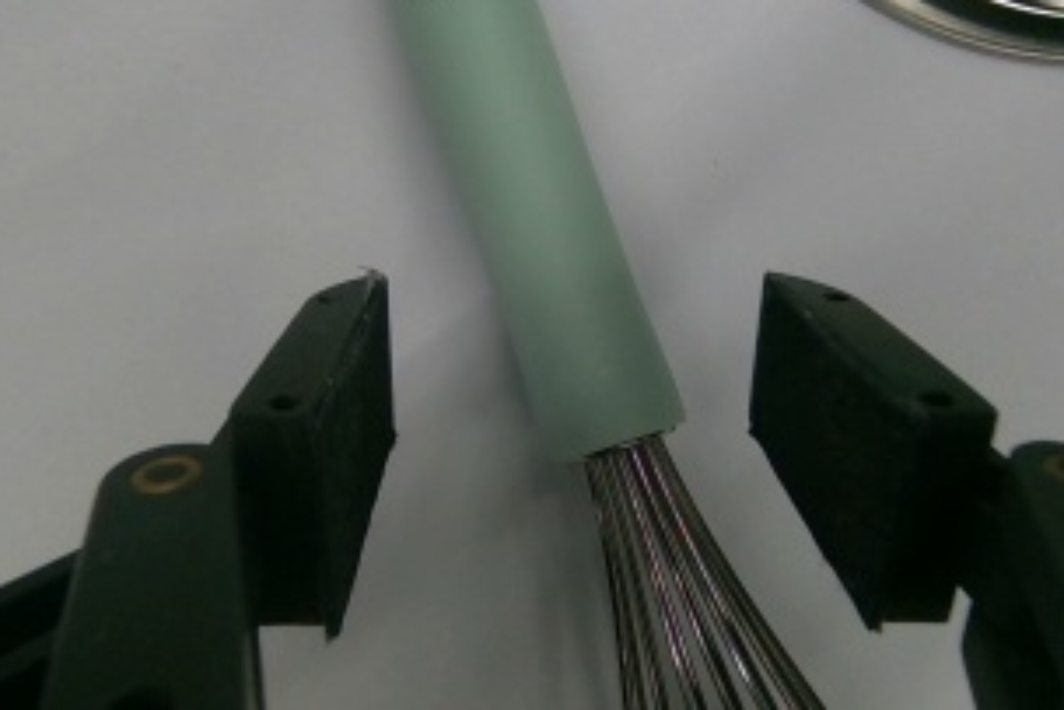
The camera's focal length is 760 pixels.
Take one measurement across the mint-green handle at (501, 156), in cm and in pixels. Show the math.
Physical span ≈ 2.1 cm
Edges: (457, 173), (579, 129)
Span in the image = √((579 − 457)² + (173 − 129)²) = 130 px
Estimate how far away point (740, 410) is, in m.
0.14
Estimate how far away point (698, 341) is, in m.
0.14
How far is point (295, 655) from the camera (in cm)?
13.0
